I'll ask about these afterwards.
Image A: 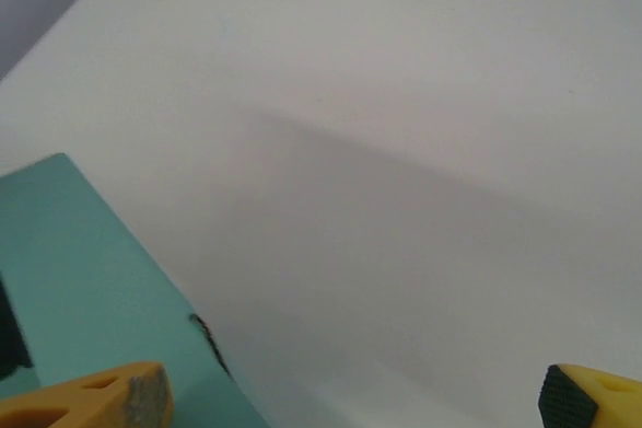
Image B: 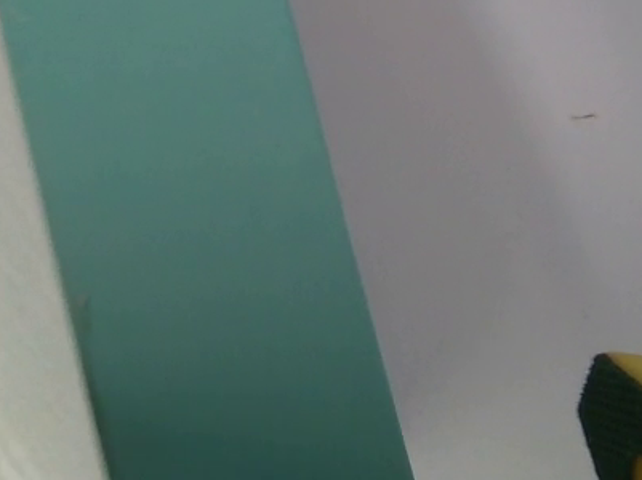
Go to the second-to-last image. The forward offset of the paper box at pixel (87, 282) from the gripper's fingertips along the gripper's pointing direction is 4 cm.
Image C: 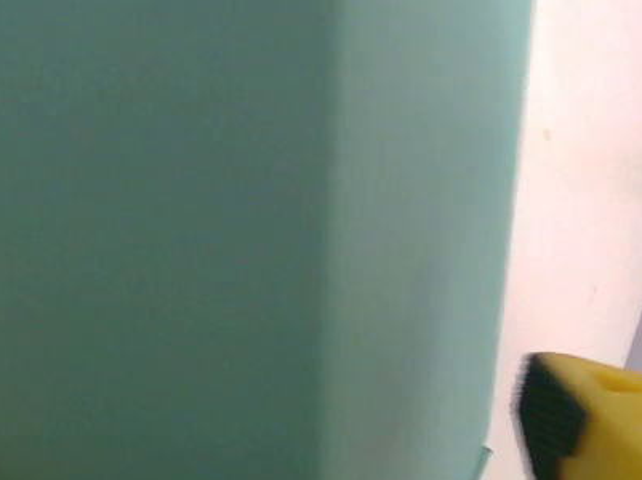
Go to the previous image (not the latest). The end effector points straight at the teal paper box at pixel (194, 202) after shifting 1 cm left and 3 cm up.
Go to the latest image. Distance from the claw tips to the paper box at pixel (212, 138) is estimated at 6 cm.
